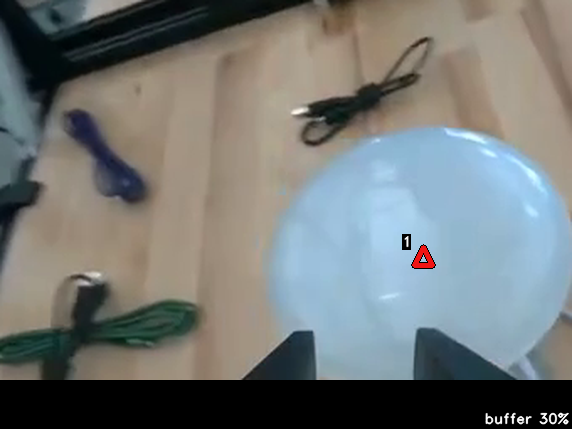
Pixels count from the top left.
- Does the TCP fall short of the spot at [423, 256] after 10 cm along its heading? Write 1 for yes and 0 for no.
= 0
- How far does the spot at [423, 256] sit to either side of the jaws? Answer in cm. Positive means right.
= +2.0
